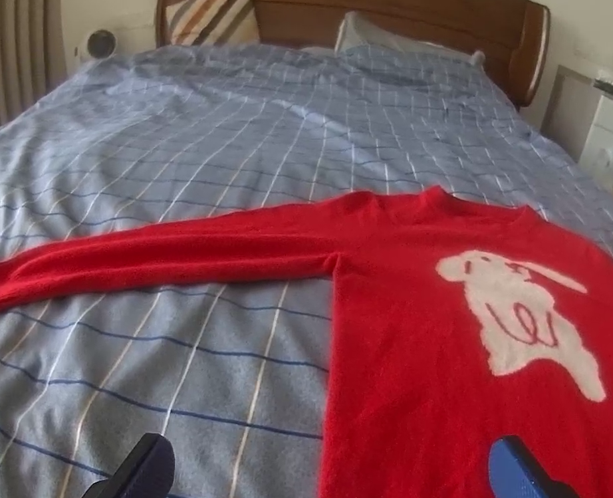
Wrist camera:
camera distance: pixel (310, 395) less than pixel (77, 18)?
Yes
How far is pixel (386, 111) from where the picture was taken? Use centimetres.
100.3 cm
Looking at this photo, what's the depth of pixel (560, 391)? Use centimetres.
24.4 cm
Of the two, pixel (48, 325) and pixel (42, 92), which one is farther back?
Pixel (42, 92)
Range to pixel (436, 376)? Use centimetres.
25.3 cm
